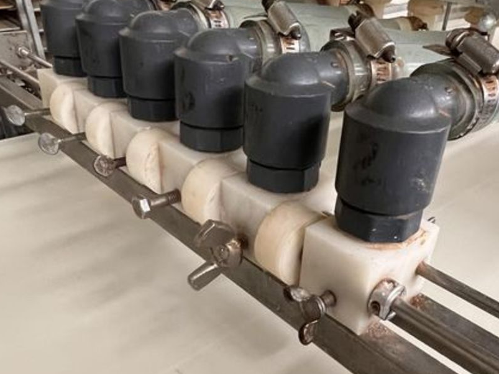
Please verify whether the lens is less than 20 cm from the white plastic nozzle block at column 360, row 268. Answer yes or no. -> No
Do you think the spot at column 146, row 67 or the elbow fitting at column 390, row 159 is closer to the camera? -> The elbow fitting at column 390, row 159
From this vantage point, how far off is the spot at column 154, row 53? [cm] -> 38.0 cm
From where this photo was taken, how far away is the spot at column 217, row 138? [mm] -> 369 mm
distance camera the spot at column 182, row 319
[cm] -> 40.1 cm
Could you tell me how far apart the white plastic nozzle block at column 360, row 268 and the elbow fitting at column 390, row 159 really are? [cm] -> 5.1 cm
